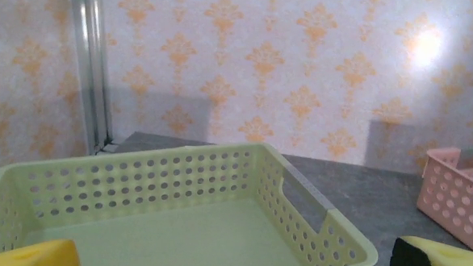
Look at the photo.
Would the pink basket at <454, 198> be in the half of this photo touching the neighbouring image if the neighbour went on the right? Yes
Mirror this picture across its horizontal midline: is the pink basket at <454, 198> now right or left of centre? Right
